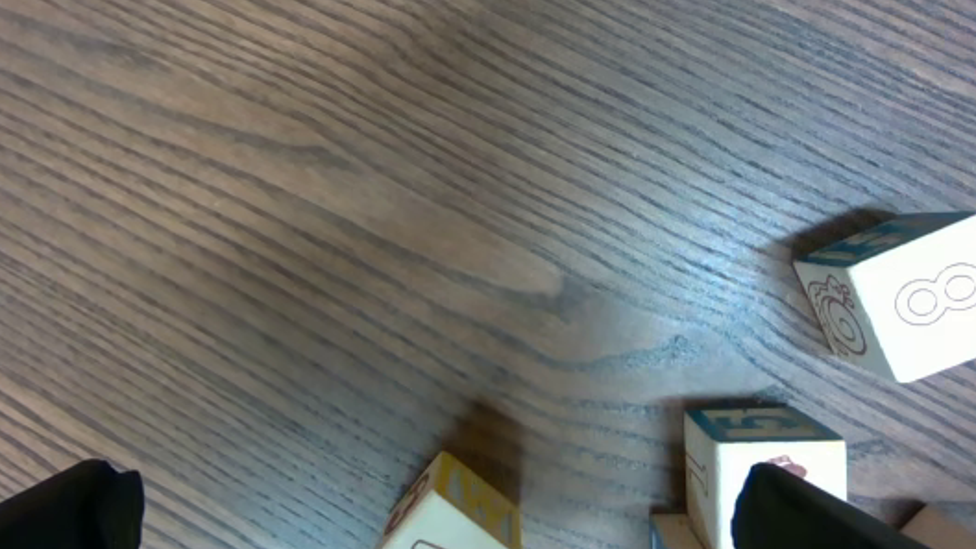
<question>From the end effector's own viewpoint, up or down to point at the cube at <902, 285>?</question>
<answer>up</answer>
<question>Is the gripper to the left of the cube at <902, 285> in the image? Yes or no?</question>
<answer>yes</answer>
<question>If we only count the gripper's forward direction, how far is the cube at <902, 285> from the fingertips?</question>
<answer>about 2.1 inches</answer>
